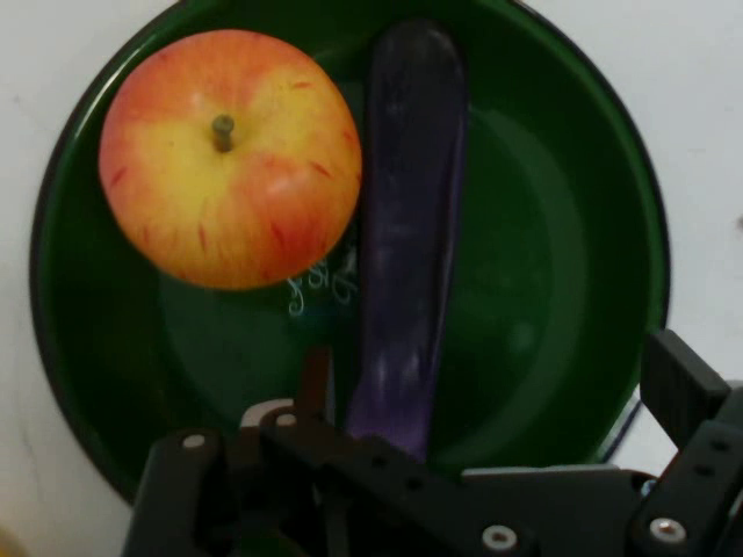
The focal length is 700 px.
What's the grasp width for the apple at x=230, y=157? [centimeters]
7.9 centimeters.
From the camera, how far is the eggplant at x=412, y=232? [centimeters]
24.0 centimeters.
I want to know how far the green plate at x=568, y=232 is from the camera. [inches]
10.5 inches.
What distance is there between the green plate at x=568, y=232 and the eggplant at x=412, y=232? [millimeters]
66 millimeters.
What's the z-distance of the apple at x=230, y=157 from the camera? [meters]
0.206 meters.
